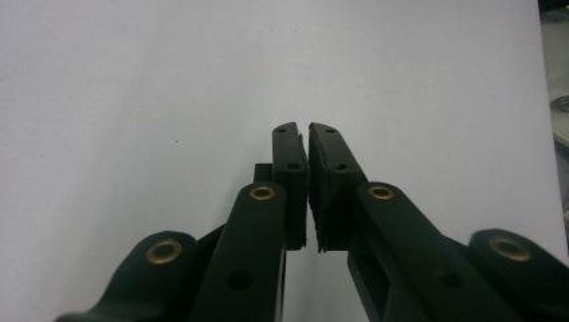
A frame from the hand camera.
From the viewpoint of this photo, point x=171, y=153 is 131 mm away.
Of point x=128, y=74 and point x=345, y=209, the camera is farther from point x=128, y=74.
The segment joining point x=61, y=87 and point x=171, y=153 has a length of 65 mm.
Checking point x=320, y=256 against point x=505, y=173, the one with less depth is point x=320, y=256.
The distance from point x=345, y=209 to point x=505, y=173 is 109 mm.
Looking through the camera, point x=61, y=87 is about 138 mm away.
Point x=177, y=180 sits 127 mm from the camera.
